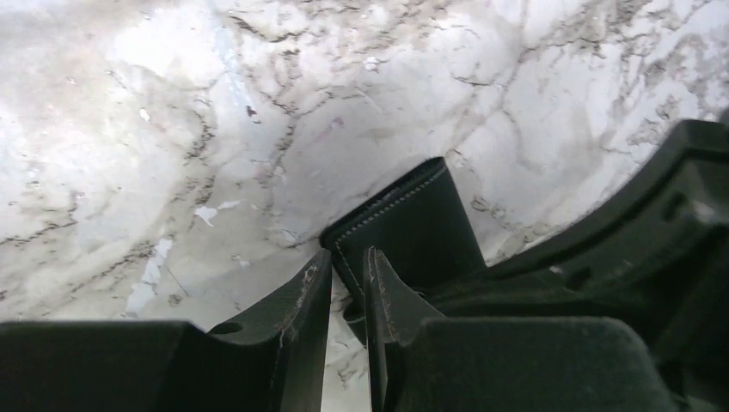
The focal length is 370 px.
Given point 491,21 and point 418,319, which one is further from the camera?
point 491,21

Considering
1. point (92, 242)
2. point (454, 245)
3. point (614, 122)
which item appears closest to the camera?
point (92, 242)

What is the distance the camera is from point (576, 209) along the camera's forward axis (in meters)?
0.261

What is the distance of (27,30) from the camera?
0.397ft

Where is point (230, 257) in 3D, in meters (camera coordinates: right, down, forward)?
(-0.060, 0.020, 0.161)

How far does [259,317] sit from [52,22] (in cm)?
12.6

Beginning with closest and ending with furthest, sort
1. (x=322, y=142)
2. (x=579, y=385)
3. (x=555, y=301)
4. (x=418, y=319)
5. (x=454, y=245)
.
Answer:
(x=579, y=385)
(x=418, y=319)
(x=555, y=301)
(x=322, y=142)
(x=454, y=245)

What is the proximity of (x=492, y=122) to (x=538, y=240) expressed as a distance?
0.293ft

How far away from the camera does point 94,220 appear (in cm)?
13.7

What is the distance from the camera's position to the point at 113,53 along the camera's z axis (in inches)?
5.19

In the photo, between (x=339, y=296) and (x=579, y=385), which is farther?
(x=339, y=296)

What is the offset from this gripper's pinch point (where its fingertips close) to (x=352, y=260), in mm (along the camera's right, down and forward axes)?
(0, 5, 26)

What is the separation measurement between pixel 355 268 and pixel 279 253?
36mm

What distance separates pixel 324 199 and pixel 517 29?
150mm

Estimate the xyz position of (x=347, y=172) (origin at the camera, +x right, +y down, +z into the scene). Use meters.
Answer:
(-0.010, -0.018, 0.179)

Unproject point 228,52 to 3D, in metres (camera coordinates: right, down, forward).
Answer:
(-0.056, -0.063, 0.148)

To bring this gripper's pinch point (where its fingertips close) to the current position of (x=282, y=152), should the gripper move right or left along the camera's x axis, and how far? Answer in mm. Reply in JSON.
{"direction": "left", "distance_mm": 31}

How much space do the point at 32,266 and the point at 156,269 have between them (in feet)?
0.127

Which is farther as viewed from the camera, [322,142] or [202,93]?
[322,142]

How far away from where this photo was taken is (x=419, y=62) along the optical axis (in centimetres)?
18.7

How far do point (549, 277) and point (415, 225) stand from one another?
72 millimetres

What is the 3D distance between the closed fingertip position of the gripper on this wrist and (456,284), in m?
0.050

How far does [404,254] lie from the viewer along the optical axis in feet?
0.595

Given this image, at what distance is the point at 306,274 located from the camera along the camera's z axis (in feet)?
0.373

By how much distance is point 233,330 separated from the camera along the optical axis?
2.80 inches

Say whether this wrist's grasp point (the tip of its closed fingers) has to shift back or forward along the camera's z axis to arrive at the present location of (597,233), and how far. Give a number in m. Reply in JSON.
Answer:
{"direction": "back", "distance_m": 0.031}

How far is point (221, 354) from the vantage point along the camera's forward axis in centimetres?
4.3
